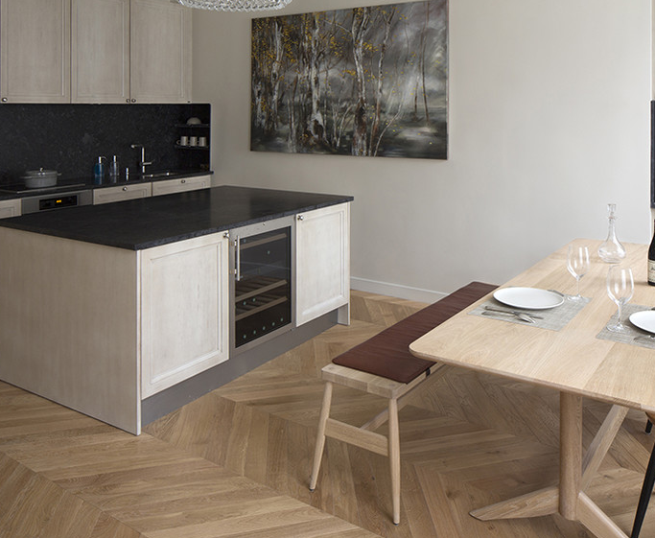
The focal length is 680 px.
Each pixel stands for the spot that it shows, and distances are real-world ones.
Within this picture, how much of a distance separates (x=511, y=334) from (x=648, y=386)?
491 millimetres

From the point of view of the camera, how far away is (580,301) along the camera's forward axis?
2492 mm

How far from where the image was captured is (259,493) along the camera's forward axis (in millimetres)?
2712

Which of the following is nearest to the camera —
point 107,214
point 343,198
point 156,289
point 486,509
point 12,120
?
point 486,509

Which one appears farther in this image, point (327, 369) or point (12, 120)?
point (12, 120)

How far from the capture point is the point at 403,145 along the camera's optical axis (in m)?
5.12

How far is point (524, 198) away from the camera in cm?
466

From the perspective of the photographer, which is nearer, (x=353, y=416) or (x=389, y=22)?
(x=353, y=416)

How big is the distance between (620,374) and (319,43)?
4242 millimetres

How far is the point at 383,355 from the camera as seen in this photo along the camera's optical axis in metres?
2.75

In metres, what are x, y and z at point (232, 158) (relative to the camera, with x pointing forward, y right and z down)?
(6.19, -0.86, -1.00)

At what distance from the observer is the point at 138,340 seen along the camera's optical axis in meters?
3.08

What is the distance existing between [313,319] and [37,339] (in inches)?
64.1

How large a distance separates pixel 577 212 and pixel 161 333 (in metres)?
2.81

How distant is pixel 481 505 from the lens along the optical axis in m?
2.58

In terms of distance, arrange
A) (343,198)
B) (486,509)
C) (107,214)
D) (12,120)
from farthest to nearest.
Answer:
(12,120), (343,198), (107,214), (486,509)

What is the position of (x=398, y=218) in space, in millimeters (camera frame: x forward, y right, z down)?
(5294, 557, -399)

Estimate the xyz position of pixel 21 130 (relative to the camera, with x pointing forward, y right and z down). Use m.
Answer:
(5.40, -2.39, -1.08)

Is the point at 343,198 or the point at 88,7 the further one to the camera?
the point at 88,7

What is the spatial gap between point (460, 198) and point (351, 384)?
8.78ft

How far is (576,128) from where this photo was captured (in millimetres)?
4368

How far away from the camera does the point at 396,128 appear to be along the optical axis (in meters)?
5.12

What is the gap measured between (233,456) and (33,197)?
2.86 meters
